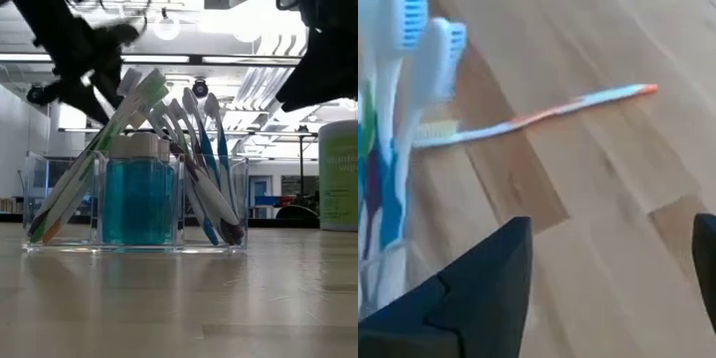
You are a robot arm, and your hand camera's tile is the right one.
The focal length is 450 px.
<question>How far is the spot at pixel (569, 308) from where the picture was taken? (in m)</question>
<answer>Estimated at 0.260 m.</answer>
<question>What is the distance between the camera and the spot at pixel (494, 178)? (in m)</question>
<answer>I'd estimate 0.309 m.</answer>
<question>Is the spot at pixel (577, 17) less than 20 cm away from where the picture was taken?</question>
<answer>Nope.</answer>
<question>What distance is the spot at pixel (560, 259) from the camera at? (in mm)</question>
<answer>About 276 mm.</answer>
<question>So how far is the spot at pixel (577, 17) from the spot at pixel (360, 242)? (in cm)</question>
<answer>roughly 27.1 cm</answer>
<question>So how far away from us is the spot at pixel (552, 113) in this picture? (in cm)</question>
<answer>Somewhere near 33.3 cm.</answer>
